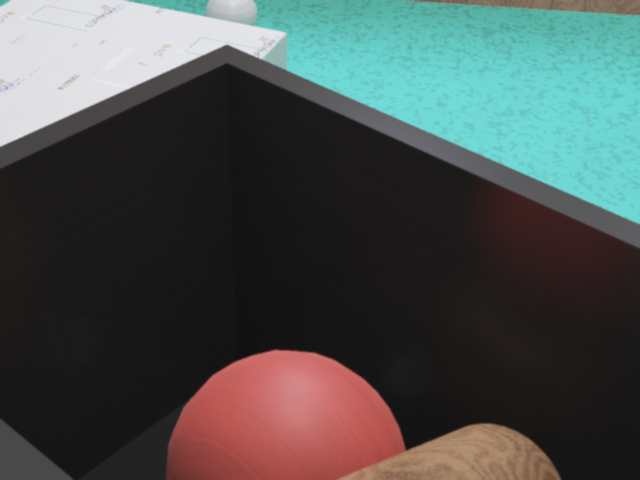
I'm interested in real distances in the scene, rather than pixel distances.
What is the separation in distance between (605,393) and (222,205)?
18.4 cm

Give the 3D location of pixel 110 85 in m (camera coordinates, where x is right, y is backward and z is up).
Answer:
(-0.128, -0.631, 0.094)

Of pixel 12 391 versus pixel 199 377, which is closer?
pixel 12 391

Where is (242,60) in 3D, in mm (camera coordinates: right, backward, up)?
(-31, -419, 73)

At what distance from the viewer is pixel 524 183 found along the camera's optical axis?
351 mm

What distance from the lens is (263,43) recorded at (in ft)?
2.239

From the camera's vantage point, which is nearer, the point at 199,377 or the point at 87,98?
the point at 199,377

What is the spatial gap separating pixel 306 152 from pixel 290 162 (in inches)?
0.47

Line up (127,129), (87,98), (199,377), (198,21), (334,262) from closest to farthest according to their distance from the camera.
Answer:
(127,129) < (334,262) < (199,377) < (87,98) < (198,21)

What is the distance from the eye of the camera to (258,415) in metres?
0.310

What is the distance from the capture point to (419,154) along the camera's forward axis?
0.368m

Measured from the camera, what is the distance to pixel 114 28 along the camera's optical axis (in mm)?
695

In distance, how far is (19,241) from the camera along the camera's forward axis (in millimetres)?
370

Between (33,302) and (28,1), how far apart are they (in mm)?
400

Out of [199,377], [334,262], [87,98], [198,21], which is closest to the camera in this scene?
[334,262]

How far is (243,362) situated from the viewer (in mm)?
335

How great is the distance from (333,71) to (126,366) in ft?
1.273

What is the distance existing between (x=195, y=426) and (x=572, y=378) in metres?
0.137

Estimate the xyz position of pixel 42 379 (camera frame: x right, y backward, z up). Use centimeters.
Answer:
(-11.0, -41.0, -5.5)

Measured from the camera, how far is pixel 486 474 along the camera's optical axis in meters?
0.281

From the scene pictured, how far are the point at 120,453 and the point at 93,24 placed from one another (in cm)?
34.1

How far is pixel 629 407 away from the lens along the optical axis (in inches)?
13.98
